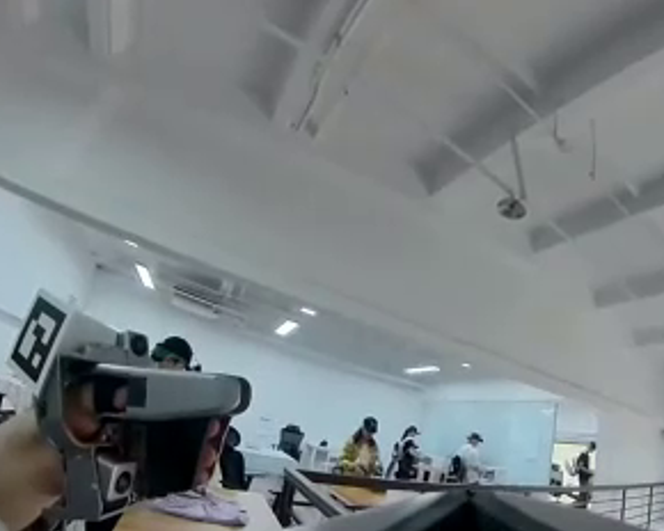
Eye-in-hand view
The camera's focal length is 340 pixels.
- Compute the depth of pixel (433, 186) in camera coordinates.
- 3.07 m
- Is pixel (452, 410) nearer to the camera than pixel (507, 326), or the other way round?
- pixel (507, 326)
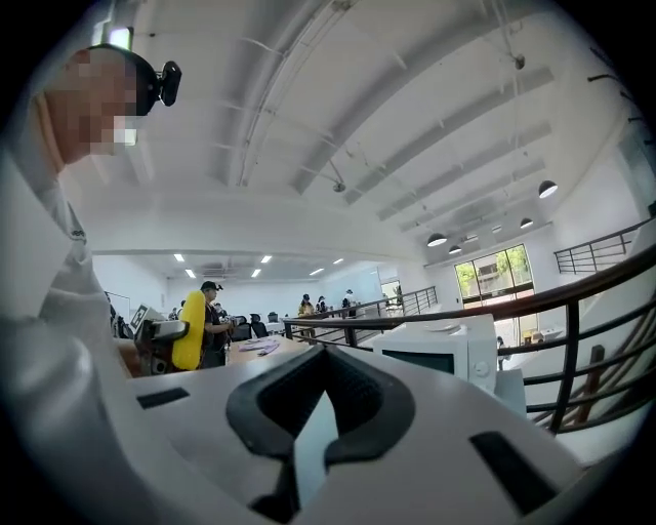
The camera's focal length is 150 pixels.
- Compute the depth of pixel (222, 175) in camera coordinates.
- 2.17 m
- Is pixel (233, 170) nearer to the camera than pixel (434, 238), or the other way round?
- pixel (233, 170)
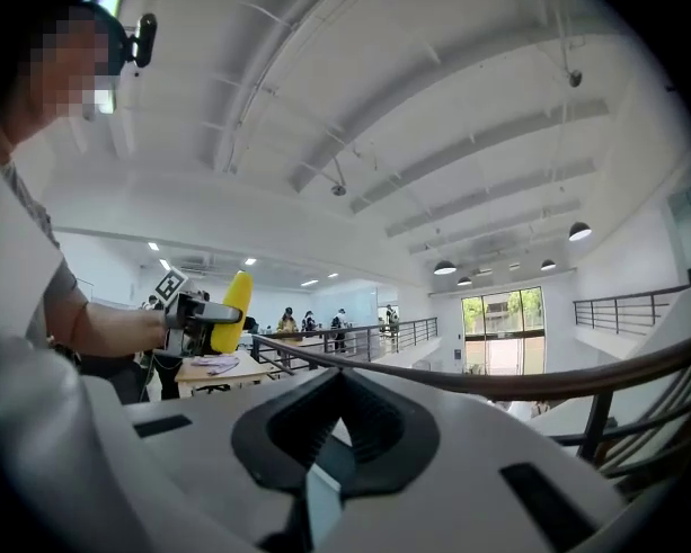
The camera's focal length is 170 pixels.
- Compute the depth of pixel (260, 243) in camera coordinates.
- 2.43 m
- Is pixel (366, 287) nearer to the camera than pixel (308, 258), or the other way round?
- pixel (308, 258)
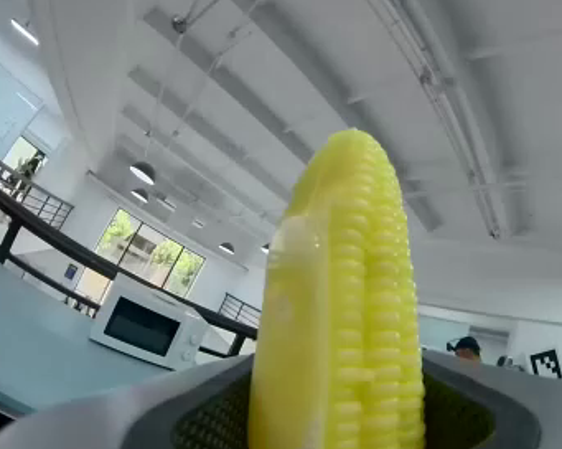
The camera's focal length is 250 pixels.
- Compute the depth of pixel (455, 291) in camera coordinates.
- 3.41 m
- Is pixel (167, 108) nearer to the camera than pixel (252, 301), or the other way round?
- pixel (167, 108)
